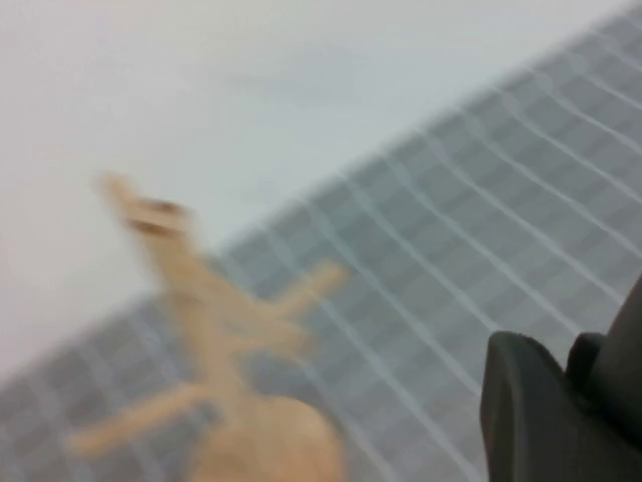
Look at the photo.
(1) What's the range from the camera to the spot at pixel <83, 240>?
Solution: 54.9 centimetres from the camera.
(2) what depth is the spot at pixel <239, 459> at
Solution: The spot at pixel <239, 459> sits about 47.9 centimetres away.
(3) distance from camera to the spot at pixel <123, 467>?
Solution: Approximately 51.1 centimetres.
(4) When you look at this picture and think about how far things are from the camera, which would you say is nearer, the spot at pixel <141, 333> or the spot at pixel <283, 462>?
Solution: That would be the spot at pixel <283, 462>.
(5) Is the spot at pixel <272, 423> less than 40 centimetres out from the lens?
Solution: no
